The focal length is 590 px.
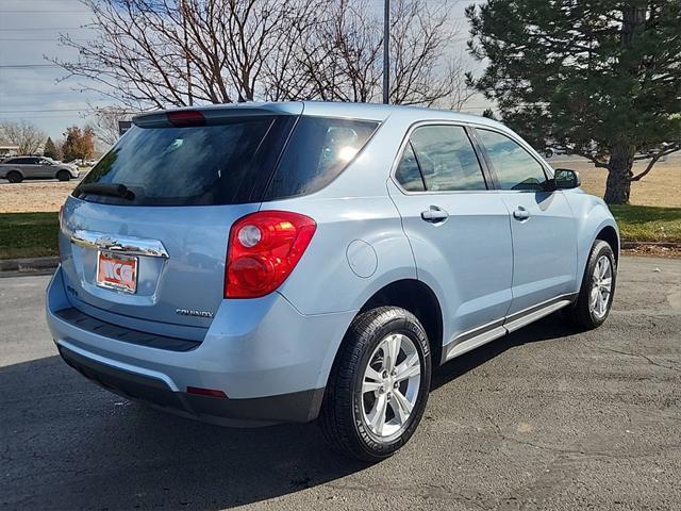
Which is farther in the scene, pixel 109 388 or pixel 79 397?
pixel 79 397

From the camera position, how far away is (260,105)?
2.75 m

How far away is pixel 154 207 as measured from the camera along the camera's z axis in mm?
2650

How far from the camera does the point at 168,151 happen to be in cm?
286

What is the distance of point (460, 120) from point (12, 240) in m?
8.87

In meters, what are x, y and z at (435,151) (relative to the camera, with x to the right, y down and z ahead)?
(0.55, -0.60, 3.39)

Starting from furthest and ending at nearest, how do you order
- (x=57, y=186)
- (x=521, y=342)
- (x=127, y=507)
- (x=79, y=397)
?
1. (x=57, y=186)
2. (x=521, y=342)
3. (x=79, y=397)
4. (x=127, y=507)

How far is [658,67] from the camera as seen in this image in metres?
12.4

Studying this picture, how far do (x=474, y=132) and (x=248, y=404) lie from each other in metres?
2.32

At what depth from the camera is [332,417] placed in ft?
8.87

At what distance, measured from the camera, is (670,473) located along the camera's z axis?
110 inches

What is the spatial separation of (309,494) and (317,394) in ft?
1.64

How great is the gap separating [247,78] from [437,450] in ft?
32.2

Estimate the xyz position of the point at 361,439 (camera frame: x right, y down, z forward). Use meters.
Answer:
(0.10, 0.87, 2.78)

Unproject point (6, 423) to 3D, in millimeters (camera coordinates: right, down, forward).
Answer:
(-1951, 980, 3436)

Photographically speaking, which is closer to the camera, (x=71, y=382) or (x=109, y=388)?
(x=109, y=388)

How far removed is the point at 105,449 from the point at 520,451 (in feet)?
7.12

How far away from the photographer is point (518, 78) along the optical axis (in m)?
14.0

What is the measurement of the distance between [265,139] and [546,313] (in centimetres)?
264

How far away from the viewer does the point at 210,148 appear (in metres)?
2.71

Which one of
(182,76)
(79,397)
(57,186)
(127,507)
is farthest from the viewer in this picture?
(57,186)

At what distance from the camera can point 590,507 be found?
254cm

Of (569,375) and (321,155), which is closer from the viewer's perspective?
(321,155)
